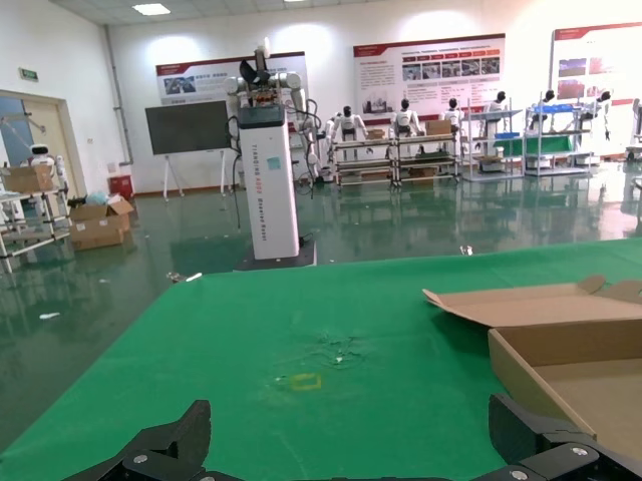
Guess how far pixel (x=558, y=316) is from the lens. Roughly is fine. 59 centimetres.
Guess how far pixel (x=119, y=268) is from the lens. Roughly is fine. 350 centimetres.
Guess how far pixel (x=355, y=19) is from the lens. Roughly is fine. 623 centimetres.
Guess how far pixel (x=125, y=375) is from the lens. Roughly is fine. 57 centimetres.
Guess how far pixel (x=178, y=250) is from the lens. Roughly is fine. 388 centimetres.
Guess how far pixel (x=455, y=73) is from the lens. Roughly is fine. 633 centimetres.
